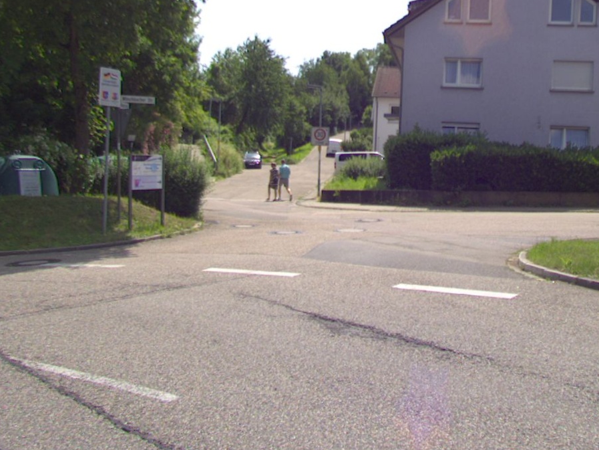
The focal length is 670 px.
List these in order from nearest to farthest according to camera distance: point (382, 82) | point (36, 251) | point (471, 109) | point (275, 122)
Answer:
point (36, 251) < point (471, 109) < point (382, 82) < point (275, 122)

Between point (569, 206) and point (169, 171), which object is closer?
point (169, 171)

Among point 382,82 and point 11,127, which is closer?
point 11,127

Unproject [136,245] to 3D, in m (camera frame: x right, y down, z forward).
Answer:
(-3.26, 0.40, 14.04)

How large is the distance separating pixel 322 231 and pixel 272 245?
10.4ft

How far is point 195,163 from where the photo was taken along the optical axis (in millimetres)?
19129

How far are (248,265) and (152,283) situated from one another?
1677mm

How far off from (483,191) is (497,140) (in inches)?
209

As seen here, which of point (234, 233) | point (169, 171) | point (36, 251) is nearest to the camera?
point (36, 251)

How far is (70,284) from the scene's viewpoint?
30.6 ft

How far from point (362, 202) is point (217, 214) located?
20.7ft

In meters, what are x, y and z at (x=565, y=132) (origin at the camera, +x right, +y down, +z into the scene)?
(11.70, -3.91, 28.00)

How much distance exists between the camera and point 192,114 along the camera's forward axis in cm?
3249

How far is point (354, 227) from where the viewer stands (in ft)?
55.6

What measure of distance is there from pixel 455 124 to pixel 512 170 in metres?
5.83

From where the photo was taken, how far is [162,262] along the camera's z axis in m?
11.3

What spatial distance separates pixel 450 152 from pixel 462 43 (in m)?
6.80

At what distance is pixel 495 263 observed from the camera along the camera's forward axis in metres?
10.2

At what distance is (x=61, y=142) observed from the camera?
25.5m

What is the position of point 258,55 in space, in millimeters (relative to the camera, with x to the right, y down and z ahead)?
(-4679, -19215, 77687)

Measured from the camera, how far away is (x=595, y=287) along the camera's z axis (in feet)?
24.7

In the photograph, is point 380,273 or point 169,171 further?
point 169,171

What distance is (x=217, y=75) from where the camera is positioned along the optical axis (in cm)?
8057
